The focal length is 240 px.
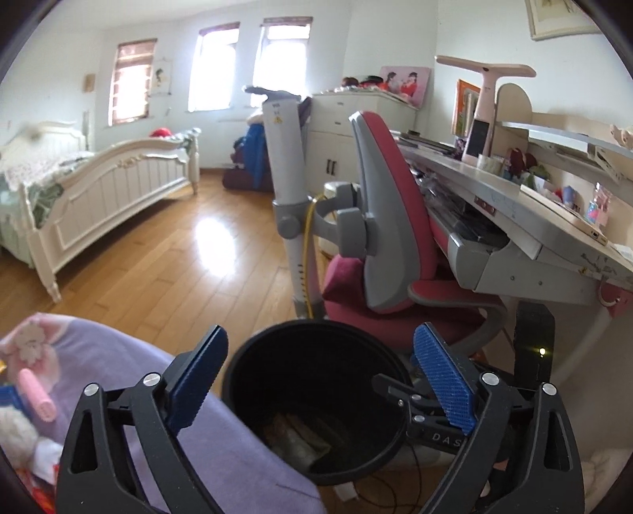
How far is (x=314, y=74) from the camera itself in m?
2.262

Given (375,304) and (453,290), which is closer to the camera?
(453,290)

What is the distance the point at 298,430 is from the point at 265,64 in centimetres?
350.6

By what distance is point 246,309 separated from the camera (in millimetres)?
1020

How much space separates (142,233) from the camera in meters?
1.473

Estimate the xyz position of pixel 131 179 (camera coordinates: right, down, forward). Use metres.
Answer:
(-1.370, -0.616, 1.322)

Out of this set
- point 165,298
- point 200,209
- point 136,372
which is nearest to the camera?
point 136,372

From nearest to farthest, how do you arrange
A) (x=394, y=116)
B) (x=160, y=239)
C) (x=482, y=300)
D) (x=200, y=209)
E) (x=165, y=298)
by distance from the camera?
(x=482, y=300)
(x=165, y=298)
(x=160, y=239)
(x=394, y=116)
(x=200, y=209)

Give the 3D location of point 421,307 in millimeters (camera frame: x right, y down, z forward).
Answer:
(212, 89, 467)

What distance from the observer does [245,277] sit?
121.0 centimetres

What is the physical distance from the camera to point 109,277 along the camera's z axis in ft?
3.351

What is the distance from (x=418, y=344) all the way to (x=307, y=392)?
0.429 meters

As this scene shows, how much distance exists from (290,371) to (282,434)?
0.504 feet

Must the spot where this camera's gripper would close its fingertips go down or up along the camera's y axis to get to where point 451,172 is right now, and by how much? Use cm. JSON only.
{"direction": "up", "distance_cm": 15.0}

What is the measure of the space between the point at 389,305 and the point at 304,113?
91.10 inches

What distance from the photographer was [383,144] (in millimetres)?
312

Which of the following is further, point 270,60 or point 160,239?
point 270,60

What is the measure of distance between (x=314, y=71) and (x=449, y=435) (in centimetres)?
321.6

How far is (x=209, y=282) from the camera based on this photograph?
44.76 inches

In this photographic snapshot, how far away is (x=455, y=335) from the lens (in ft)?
1.414

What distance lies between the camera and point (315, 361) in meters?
0.429

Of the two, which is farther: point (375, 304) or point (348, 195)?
point (348, 195)

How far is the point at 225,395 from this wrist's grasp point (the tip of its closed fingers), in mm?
224

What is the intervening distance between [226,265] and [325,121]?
5.102 ft

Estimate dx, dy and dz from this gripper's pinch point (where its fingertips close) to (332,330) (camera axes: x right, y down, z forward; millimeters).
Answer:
(24, 79, 275)

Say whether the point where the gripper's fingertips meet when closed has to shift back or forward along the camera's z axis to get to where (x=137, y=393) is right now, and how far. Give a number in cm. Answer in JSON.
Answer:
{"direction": "back", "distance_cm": 7.7}

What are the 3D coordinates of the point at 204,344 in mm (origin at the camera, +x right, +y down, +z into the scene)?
(-45, 32, 86)
